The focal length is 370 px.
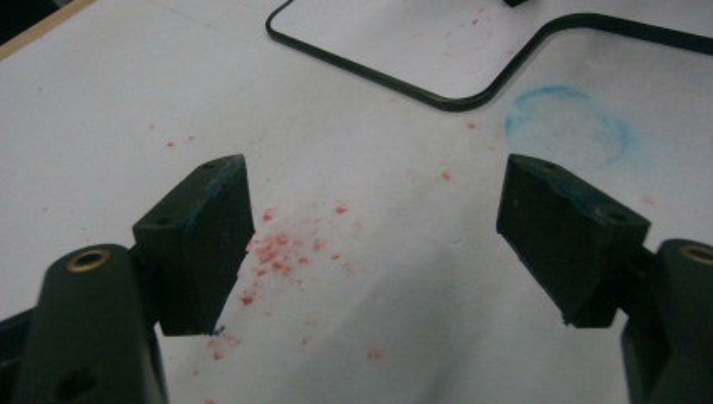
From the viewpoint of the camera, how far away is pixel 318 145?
17.5 centimetres

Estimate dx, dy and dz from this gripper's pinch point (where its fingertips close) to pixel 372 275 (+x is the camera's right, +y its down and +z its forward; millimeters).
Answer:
(1, 31, 27)

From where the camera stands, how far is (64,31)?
30.7cm

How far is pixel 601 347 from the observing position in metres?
0.108

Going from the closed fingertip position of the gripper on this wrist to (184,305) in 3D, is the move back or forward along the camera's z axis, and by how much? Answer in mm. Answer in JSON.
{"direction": "back", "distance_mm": 29}

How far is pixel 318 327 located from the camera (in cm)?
12.8

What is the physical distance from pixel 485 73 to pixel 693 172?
3.52 inches

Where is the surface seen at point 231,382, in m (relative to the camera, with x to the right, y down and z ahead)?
(-0.043, 0.062, 0.124)

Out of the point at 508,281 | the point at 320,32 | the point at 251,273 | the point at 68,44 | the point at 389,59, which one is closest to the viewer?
the point at 508,281

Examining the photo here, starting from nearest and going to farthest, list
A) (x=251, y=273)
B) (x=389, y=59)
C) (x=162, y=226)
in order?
1. (x=162, y=226)
2. (x=251, y=273)
3. (x=389, y=59)

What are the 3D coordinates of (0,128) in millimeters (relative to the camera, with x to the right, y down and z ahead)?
(-239, -49, 244)

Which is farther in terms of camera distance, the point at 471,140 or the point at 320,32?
the point at 320,32

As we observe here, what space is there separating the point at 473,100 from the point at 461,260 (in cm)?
7.7

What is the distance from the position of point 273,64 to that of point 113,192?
0.112m

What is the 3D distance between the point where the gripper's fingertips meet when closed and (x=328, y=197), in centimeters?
5.2

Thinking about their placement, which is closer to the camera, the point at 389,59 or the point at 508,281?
the point at 508,281

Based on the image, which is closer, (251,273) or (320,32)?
(251,273)

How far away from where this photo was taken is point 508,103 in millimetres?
164

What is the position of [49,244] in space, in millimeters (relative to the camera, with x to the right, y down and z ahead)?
(-151, 21, 177)

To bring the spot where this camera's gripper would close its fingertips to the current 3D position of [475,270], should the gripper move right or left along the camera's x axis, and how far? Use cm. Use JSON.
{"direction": "right", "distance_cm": 3.7}

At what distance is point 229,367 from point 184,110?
15.2 centimetres

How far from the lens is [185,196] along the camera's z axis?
0.087 meters

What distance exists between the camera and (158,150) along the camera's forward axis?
0.198 m

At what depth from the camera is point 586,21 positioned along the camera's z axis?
17.7cm

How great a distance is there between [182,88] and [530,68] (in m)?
0.198

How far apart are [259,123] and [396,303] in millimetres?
119

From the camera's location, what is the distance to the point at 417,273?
0.431ft
